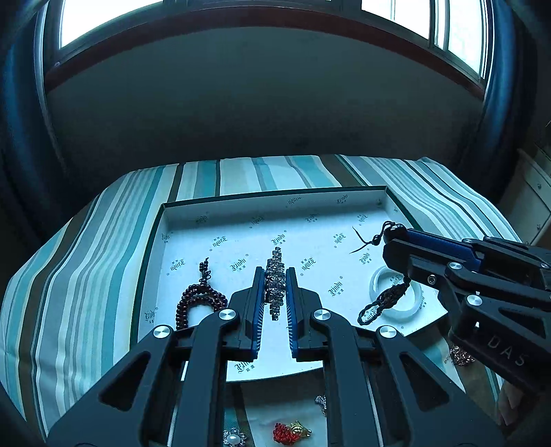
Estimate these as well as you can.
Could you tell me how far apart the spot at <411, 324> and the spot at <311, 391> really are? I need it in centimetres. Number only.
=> 12
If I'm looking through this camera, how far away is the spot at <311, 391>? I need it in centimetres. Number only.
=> 13
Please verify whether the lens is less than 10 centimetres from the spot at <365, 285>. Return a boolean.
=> False
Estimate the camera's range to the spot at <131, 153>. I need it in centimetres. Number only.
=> 55
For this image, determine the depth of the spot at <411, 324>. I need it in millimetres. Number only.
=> 170
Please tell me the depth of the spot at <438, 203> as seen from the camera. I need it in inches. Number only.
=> 13
